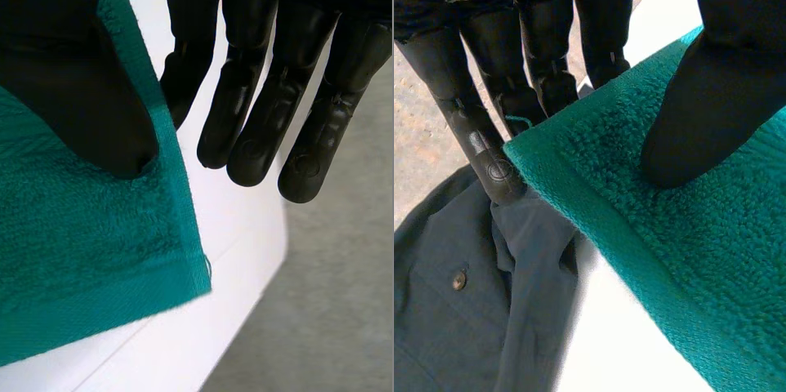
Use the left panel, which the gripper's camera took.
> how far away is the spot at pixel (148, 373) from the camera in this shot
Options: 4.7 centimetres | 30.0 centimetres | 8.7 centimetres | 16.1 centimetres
30.0 centimetres
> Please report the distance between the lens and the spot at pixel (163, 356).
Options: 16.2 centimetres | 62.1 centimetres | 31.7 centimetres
31.7 centimetres
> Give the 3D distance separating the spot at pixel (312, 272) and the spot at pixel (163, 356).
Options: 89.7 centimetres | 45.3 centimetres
45.3 centimetres
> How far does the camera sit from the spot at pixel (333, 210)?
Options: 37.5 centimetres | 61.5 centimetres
61.5 centimetres
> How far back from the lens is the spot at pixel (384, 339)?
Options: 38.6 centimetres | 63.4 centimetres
63.4 centimetres
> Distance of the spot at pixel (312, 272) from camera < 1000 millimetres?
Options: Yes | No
Yes
